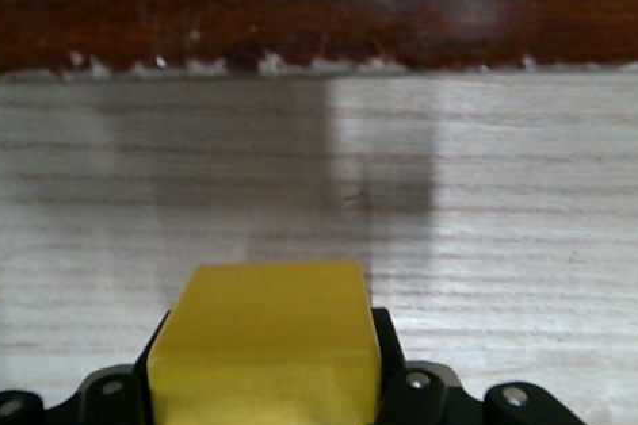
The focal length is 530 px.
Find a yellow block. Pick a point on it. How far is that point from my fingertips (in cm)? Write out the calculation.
Where the fingertips would meet: pixel (277, 333), depth ≈ 16.4 cm
Yellow block: pixel (264, 360), depth ≈ 11.0 cm
Ahead = object depth - fingertip depth = 11.0 - 16.4 = -5.4 cm
Right of the fingertips ≈ 0.1 cm
Down from the fingertips ≈ -1.4 cm
Distance = sqrt(ahead^2 + right^2 + down^2) = sqrt((-5.4)^2 + 0.1^2 + (-1.4)^2) = 5.6 cm
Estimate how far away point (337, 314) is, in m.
0.123
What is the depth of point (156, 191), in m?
0.167
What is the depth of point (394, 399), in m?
0.107
